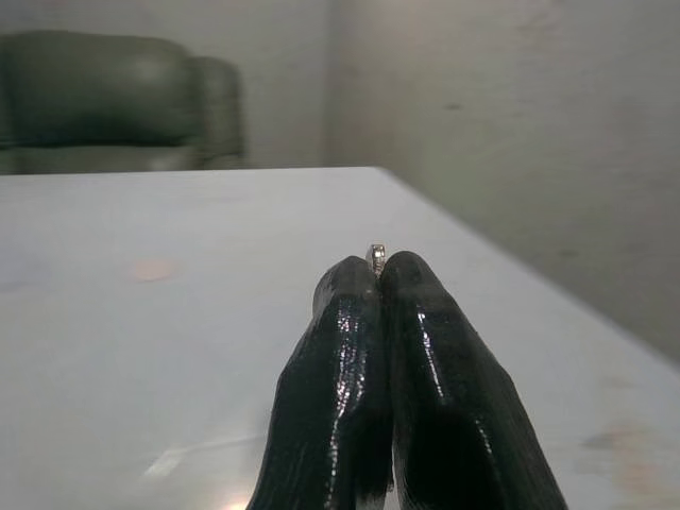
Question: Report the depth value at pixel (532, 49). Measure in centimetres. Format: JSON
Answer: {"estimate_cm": 80.2}

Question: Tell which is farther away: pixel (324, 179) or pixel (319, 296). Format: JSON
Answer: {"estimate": "pixel (324, 179)"}

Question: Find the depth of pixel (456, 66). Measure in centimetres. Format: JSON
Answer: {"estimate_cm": 96.7}

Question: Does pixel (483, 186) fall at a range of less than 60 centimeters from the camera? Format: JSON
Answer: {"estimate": false}

